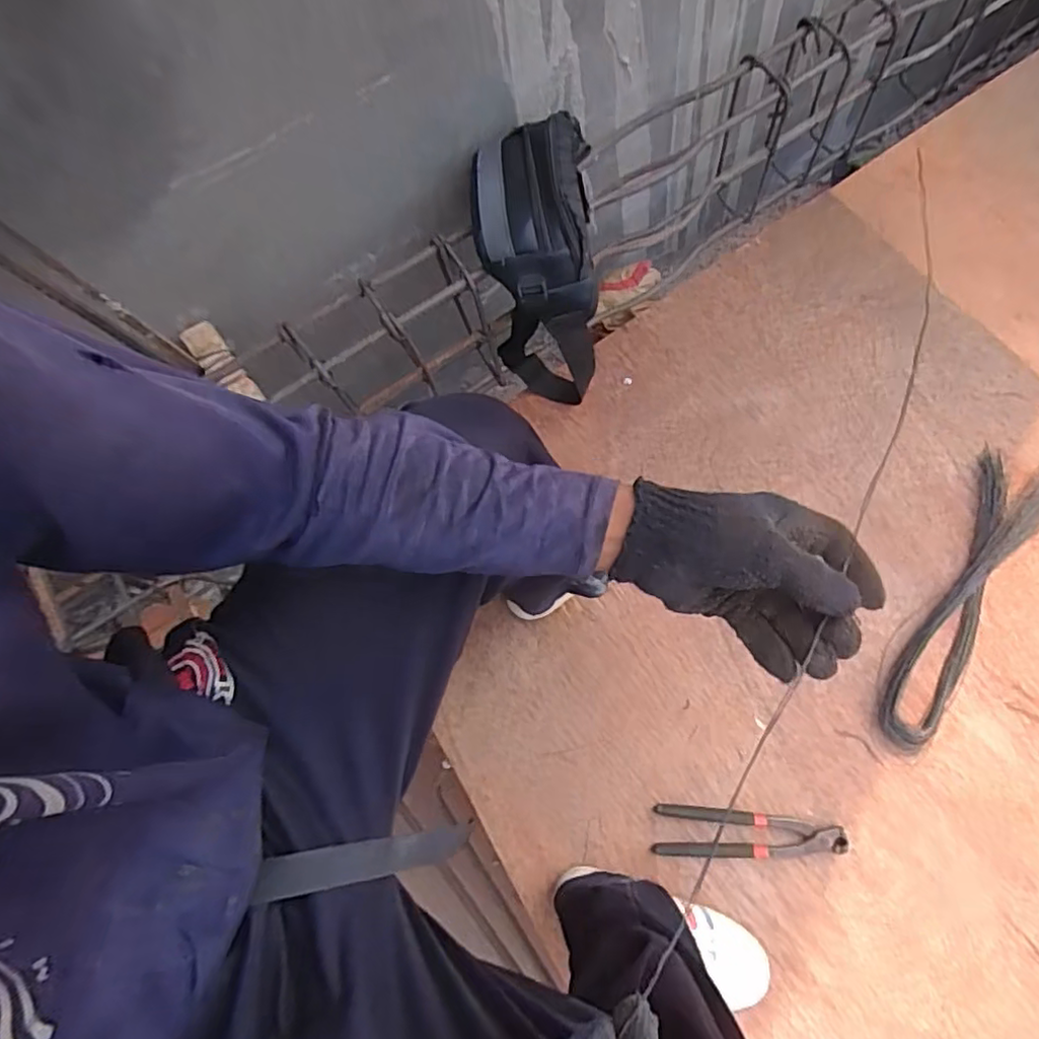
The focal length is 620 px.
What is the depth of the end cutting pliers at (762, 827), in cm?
72.7
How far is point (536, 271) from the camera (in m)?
0.76
